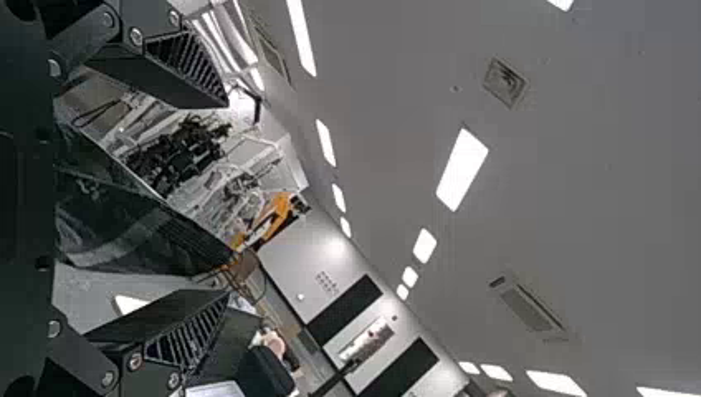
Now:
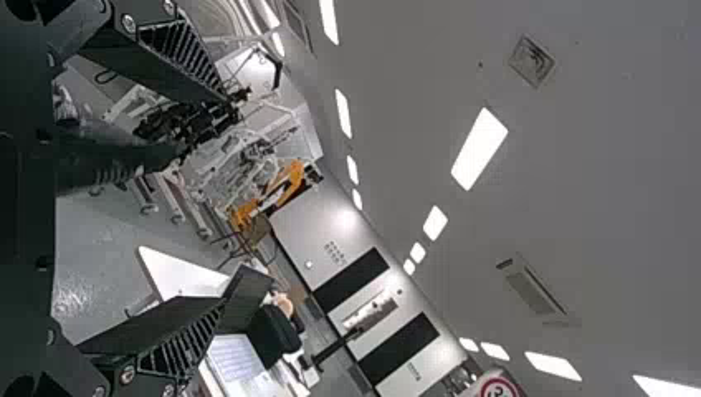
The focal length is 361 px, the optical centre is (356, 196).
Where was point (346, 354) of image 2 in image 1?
[344, 389]
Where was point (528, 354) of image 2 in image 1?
[529, 373]
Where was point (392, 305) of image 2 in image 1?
[388, 332]
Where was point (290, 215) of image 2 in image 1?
[278, 248]
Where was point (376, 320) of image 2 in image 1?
[372, 349]
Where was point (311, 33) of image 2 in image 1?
[289, 67]
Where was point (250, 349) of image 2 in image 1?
[240, 396]
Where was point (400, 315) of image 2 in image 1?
[397, 342]
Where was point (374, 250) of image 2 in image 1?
[366, 277]
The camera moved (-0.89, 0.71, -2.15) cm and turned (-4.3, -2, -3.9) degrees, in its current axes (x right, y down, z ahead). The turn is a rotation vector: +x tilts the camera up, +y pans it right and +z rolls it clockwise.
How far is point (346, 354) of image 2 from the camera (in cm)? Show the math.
In image 1: (344, 389)
Lens distortion: small
Without the rotation = (344, 389) rotated by (4.3, 2, 3.9) degrees = (345, 354)
Parallax in x = 345 − 346 = -1 px, too small to triangulate
Estimated depth ≈ 842.8 cm
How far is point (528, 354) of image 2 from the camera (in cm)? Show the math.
In image 1: (529, 373)
Lens distortion: small
Without the rotation = (529, 373) rotated by (4.3, 2, 3.9) degrees = (527, 355)
Parallax in x = 527 − 528 = -1 px, too small to triangulate
Estimated depth ≈ 518.8 cm
